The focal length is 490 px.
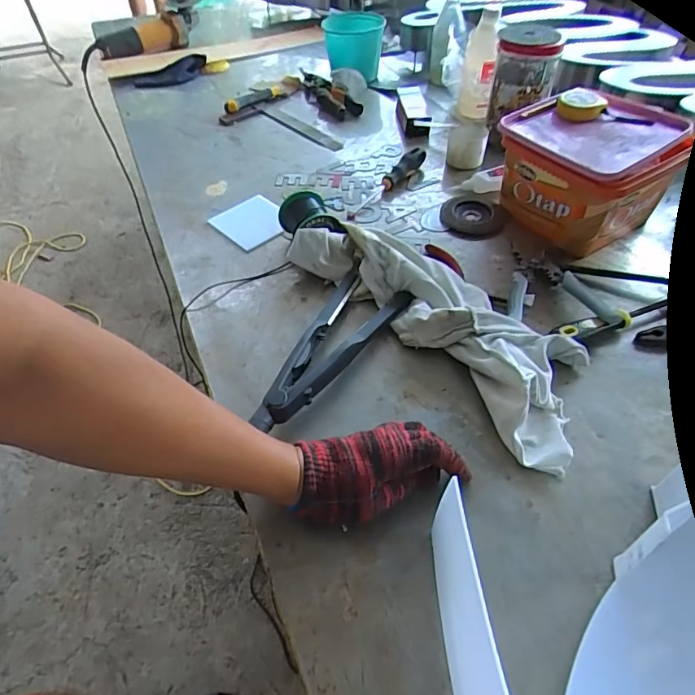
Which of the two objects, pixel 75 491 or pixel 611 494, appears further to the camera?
pixel 75 491

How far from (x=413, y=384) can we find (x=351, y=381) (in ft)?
0.229

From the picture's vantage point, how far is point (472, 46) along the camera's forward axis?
0.961 meters

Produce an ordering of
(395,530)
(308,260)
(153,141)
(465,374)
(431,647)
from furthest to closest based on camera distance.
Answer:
(153,141) → (308,260) → (465,374) → (395,530) → (431,647)

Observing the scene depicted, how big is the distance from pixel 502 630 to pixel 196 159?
84.7 cm

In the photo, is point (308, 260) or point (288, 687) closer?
point (308, 260)

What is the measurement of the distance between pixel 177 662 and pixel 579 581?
0.938 metres

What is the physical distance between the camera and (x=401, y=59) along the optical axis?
4.163ft

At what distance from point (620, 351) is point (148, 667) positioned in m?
1.076

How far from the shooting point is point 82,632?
3.450 feet

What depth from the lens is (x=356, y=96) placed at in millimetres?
1023

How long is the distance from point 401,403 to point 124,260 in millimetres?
1732

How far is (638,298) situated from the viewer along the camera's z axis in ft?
2.102

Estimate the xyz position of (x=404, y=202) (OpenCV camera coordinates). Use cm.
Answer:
(9.3, -23.6, 79.2)

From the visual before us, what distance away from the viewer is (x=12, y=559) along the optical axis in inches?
46.05

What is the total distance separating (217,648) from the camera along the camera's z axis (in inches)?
40.43

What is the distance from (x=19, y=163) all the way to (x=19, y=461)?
1.621 m

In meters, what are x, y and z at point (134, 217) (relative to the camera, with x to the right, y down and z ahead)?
(-0.844, -0.515, 1.937)

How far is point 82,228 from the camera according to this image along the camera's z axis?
6.587 ft

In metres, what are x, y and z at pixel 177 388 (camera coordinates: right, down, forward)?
(-0.120, 0.029, 0.344)

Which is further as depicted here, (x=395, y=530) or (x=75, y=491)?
(x=75, y=491)

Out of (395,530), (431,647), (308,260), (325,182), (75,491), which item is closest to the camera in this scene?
(431,647)

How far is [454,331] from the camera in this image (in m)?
0.560
